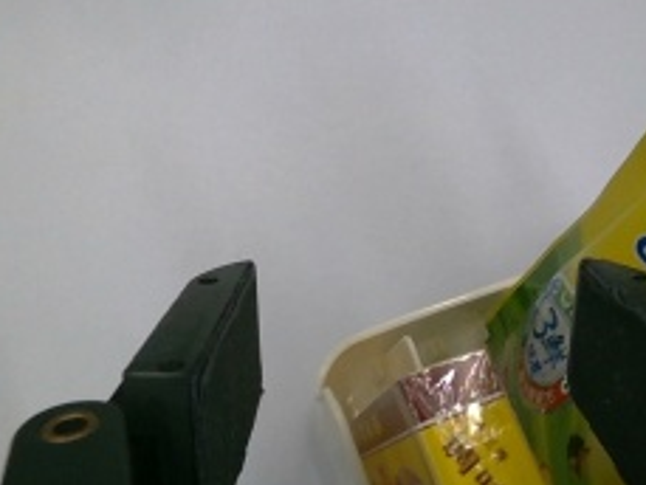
1. What distance separates the surface at (610, 432) from the camera?
0.084 m
2. Along the viewing direction, how far away is the surface at (509, 162)?
0.322 m
3. Tell me: the surface at (622, 243) or the surface at (514, 97), which is nearer the camera?
The surface at (622, 243)
4. Give the depth of the surface at (275, 334) relative to the camera.
0.268 m
5. The surface at (399, 193) is how far from the surface at (514, 97)?
0.097 m
6. What's the distance from my viewpoint to the surface at (399, 193)?
0.306 m
7. Find the real distance, not the image one, between the surface at (275, 334) and the surface at (622, 243).
0.158 m
